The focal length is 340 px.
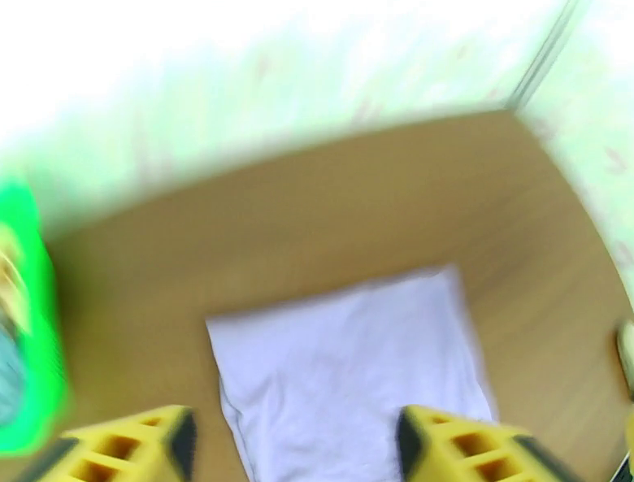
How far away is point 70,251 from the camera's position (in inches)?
12.36

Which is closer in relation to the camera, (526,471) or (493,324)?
(526,471)

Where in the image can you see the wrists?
(347, 376)

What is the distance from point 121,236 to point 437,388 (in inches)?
14.61

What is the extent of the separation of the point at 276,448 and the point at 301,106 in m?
0.395

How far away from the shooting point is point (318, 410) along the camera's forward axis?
11.18 inches

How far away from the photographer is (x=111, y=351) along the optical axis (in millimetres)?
276

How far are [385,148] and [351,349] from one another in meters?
0.265

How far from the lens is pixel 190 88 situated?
32.3 cm

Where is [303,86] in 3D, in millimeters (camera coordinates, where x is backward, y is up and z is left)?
(-395, 192, 15)

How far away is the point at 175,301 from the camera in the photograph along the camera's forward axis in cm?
31.1

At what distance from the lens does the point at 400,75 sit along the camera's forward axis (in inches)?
17.47

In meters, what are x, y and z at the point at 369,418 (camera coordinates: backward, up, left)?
(-0.285, -0.164, -0.051)

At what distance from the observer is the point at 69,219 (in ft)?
1.090

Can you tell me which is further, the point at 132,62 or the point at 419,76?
the point at 419,76

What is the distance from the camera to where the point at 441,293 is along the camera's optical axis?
0.353 metres

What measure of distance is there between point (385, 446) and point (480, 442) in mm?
250

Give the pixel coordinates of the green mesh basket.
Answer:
(39, 336)

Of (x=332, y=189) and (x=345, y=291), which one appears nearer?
(x=345, y=291)
